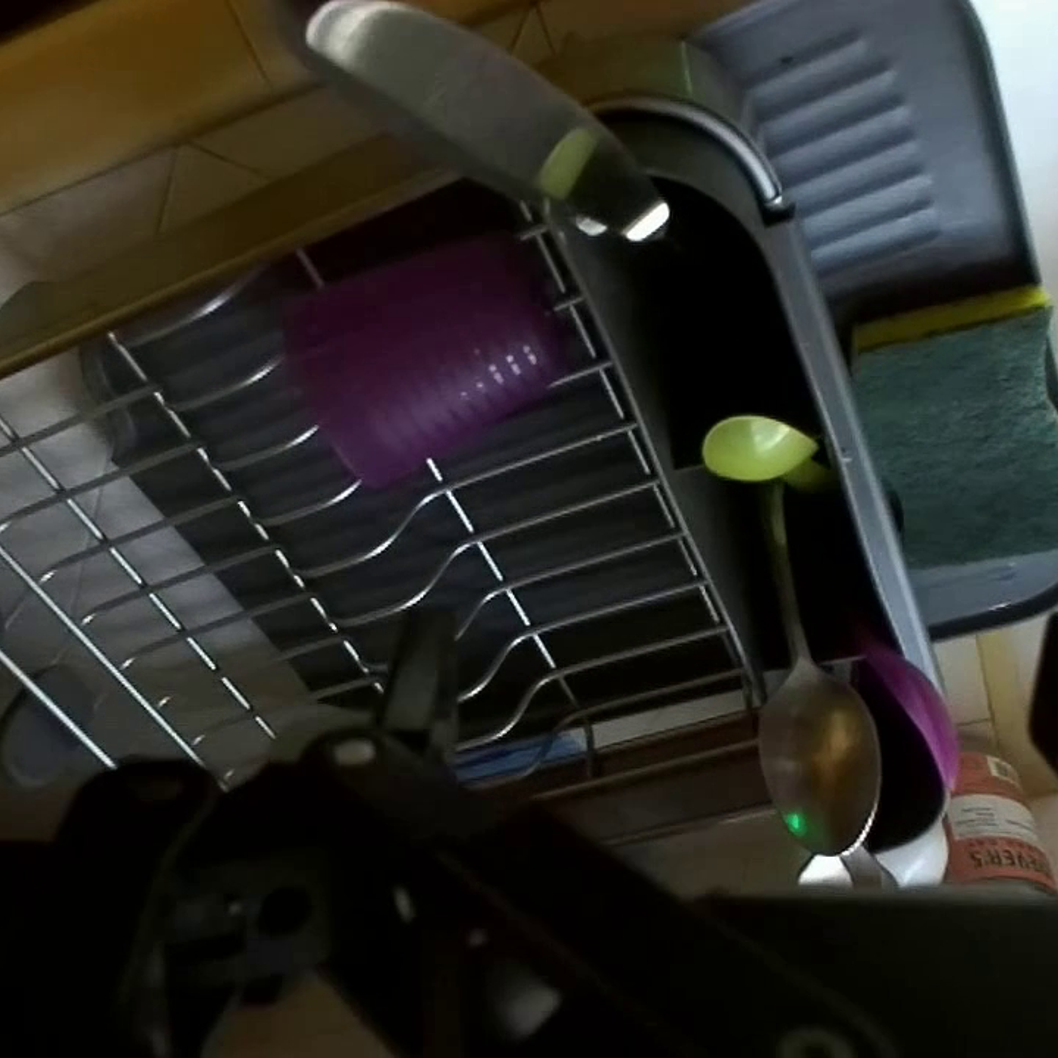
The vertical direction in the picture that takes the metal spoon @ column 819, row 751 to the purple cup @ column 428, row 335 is up.
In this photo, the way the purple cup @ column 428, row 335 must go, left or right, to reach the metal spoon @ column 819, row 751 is right.
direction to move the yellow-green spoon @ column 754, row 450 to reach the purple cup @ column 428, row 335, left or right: left
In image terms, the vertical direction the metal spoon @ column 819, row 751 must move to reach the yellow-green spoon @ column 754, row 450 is up.
